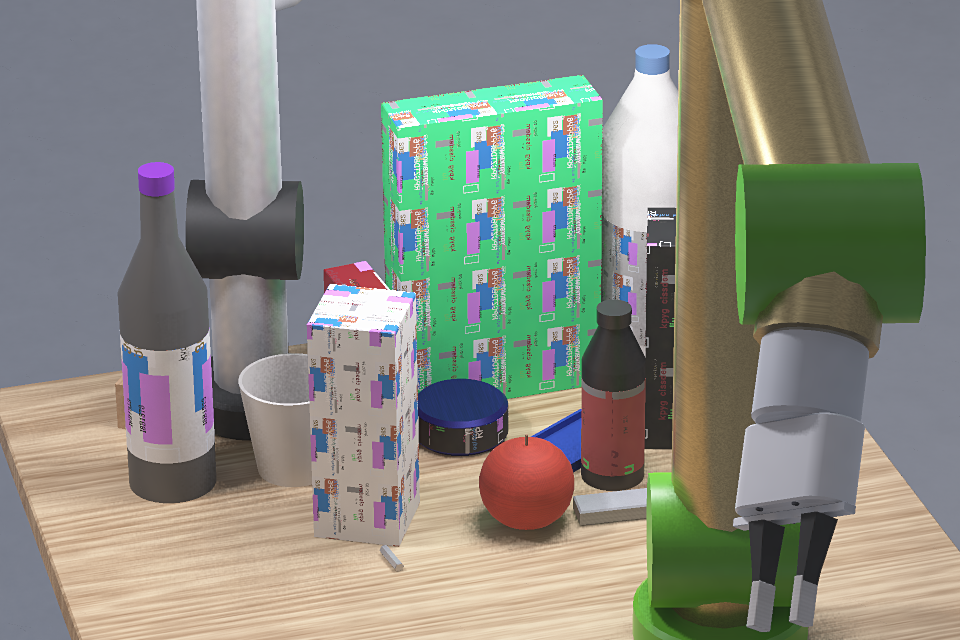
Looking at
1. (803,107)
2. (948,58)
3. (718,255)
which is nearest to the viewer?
(803,107)

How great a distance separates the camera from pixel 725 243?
286.0 centimetres

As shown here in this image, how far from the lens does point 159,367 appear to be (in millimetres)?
3204

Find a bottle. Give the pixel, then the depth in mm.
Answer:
(613,402), 3237 mm

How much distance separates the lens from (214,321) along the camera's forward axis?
3.348 meters

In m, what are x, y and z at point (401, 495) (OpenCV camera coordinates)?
(-0.066, 0.147, 3.189)

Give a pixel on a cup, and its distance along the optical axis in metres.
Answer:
[279, 417], 3.244 metres

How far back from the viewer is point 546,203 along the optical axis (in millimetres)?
3339

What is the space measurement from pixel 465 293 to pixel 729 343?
50.1 cm

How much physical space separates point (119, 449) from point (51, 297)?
74.12 inches

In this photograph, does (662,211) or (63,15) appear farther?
(63,15)

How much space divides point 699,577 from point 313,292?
7.463 feet

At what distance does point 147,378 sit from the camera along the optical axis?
3.211m

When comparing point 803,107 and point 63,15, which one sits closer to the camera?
point 803,107

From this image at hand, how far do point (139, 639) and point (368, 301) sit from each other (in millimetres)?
338

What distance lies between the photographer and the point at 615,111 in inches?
132.22

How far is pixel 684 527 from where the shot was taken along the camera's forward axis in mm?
2981

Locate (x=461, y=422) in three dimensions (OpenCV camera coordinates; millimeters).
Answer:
(-16, 90, 3317)

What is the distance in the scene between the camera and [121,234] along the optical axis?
537.1 cm
